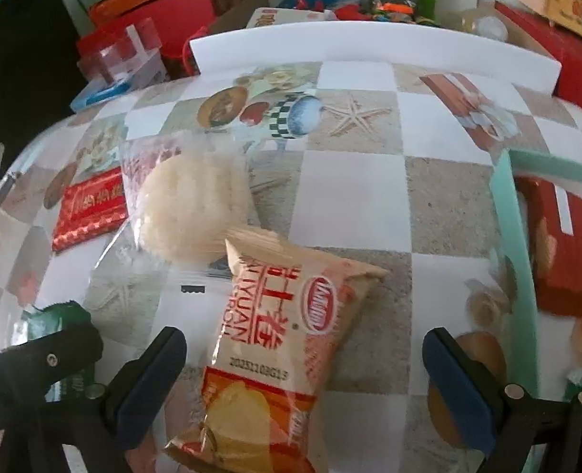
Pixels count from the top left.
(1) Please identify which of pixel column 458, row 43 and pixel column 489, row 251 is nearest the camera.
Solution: Pixel column 489, row 251
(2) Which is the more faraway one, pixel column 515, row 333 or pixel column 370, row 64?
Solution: Pixel column 370, row 64
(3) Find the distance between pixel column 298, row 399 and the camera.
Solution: 7.7 centimetres
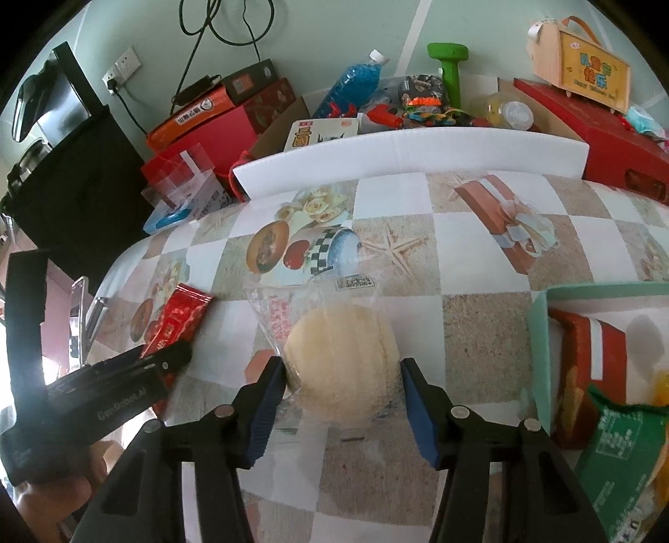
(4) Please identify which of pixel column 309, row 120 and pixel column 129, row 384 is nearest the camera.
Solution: Pixel column 129, row 384
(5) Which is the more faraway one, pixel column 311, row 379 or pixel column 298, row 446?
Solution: Pixel column 298, row 446
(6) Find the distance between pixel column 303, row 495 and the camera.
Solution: 10.9 centimetres
